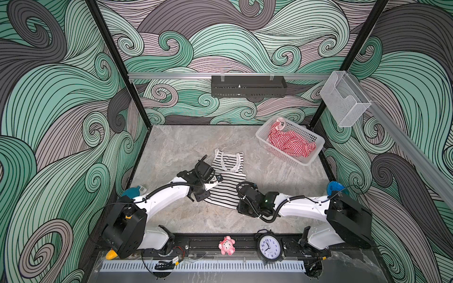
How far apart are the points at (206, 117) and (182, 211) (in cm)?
63.5
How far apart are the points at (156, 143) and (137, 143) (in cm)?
12.0
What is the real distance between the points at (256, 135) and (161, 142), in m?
0.620
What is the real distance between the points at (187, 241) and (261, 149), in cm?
65.5
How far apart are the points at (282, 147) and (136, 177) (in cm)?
89.6
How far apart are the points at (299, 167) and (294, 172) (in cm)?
4.3
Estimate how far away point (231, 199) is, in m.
0.880
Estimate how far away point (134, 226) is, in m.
0.409
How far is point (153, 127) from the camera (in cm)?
122.9
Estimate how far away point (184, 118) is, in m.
1.245
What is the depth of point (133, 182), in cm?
95.5
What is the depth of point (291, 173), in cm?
99.3
